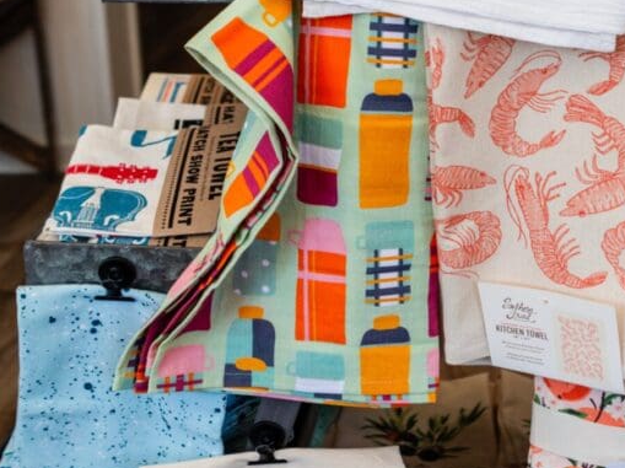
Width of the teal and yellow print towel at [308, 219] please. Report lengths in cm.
The true width of the teal and yellow print towel at [308, 219] is 20.3 cm.

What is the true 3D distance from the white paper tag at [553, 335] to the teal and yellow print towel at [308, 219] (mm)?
The Euclidean distance from the white paper tag at [553, 335] to the teal and yellow print towel at [308, 219] measures 258 mm.

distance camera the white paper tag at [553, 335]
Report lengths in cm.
Measured from the camera, the white paper tag at [553, 335] is 168.3 cm away.

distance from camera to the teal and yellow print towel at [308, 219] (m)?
Relative to the camera, the teal and yellow print towel at [308, 219] sits at a depth of 1.724 m.

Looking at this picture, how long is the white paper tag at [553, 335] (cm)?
Measured along its longest side, the white paper tag at [553, 335] is about 14.1 cm.

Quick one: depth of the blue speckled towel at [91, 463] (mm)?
The camera sees the blue speckled towel at [91, 463] at a depth of 1856 mm.

